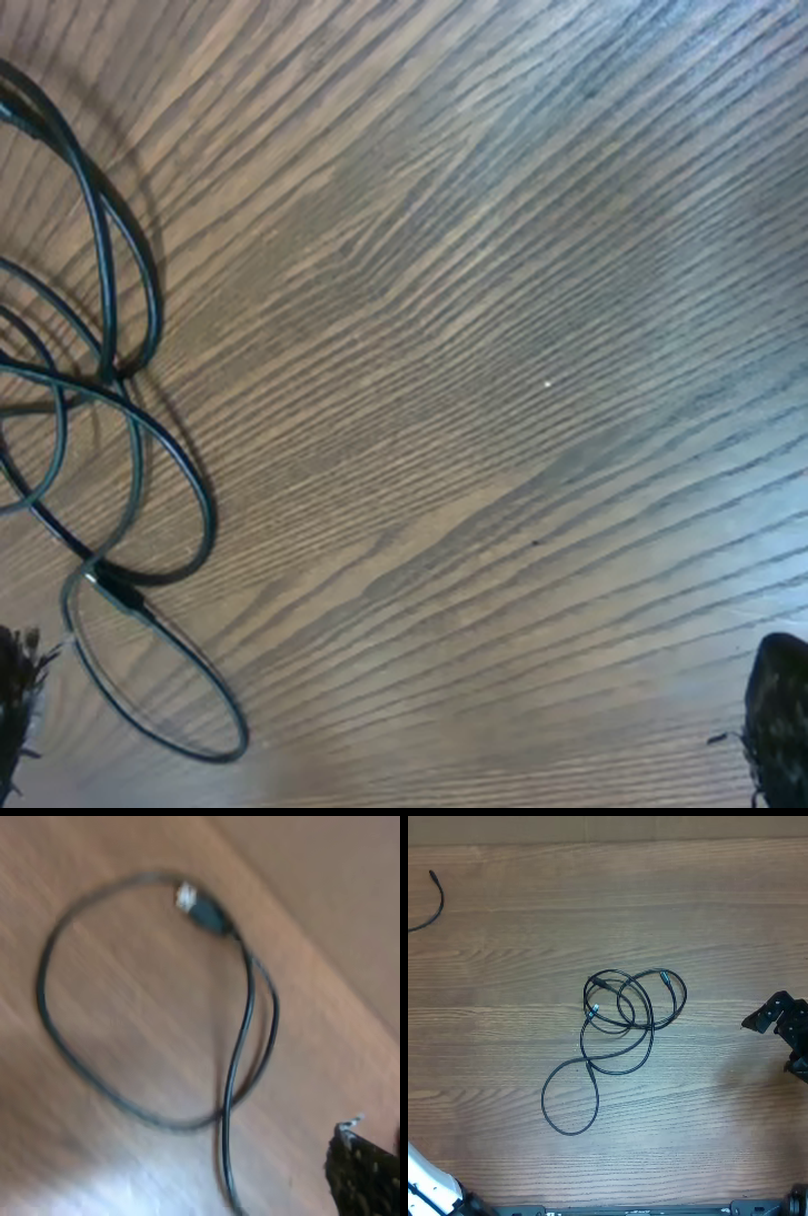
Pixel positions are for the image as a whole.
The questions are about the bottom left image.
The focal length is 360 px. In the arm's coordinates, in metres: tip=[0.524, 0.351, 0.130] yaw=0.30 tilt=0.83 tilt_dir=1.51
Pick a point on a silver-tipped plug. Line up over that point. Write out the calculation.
Silver-tipped plug: pixel (187, 897)
Going straight down, the gripper lands at: (79, 1135)
Gap right in the picture ≈ 0.069 m
Gap up in the picture ≈ 0.179 m
Picture right, in the arm's axes = (cos(yaw), sin(yaw)) = (cos(0.30), sin(0.30)) = (0.955, 0.296)
Picture up, in the arm's axes = (-sin(yaw), cos(yaw)) = (-0.296, 0.955)
Move = gap right * picture right + gap up * picture up = 0.069 * (0.955, 0.296) + 0.179 * (-0.296, 0.955) = (0.013, 0.191) m
Target = tip + move = (0.524, 0.351) + (0.013, 0.191) = (0.537, 0.542) m
Length of the move = sqrt(0.013^2 + 0.191^2) = 0.191 m
Lined up already (within 0.02 m)? 0.191 >= 0.02, so no
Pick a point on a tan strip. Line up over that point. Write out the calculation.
Tan strip: pixel (336, 978)
Going straight down, the gripper lands at: (79, 1135)
Gap right in the picture ≈ 0.216 m
Gap up in the picture ≈ 0.134 m
Picture right, in the arm's axes = (cos(yaw), sin(yaw)) = (cos(0.30), sin(0.30)) = (0.955, 0.296)
Picture up, in the arm's axes = (-sin(yaw), cos(yaw)) = (-0.296, 0.955)
Move = gap right * picture right + gap up * picture up = 0.216 * (0.955, 0.296) + 0.134 * (-0.296, 0.955) = (0.167, 0.192) m
Target = tip + move = (0.524, 0.351) + (0.167, 0.192) = (0.691, 0.543) m
Length of the move = sqrt(0.167^2 + 0.192^2) = 0.254 m
Lined up already (within 0.02 m)? 0.254 >= 0.02, so no
